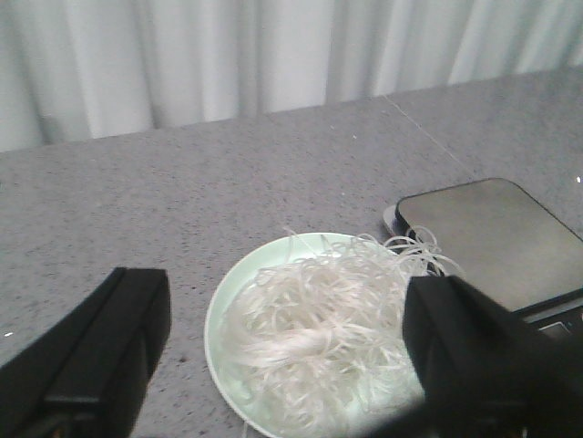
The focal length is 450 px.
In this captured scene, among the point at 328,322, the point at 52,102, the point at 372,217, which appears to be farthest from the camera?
the point at 52,102

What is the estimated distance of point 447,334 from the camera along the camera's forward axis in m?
0.09

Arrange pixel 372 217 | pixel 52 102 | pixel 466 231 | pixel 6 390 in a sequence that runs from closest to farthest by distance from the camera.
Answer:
1. pixel 6 390
2. pixel 466 231
3. pixel 372 217
4. pixel 52 102

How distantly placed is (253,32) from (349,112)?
171mm

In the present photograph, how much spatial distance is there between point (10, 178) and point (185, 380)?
0.33 meters

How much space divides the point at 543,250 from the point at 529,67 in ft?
1.66

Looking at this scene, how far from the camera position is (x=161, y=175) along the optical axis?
0.51m

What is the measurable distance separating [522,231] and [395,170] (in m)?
0.17

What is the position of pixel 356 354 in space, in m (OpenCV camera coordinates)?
(0.039, 0.095, 0.274)

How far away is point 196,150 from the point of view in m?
0.55

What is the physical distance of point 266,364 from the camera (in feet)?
0.92

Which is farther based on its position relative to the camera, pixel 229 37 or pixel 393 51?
pixel 393 51

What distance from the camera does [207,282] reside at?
38.9 cm

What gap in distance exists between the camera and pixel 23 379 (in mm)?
71

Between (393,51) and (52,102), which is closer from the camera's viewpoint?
(52,102)

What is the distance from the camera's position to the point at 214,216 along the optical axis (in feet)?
1.50

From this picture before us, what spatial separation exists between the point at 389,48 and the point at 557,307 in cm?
43.1

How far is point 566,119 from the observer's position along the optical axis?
633 millimetres

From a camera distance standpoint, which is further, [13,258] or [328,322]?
[13,258]

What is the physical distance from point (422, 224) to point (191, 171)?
0.27 m

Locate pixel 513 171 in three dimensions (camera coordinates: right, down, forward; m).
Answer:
(0.261, -0.033, 0.531)

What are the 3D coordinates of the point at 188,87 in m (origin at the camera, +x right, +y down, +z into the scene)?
(-0.138, -0.147, 0.592)

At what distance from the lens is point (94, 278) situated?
1.281 feet
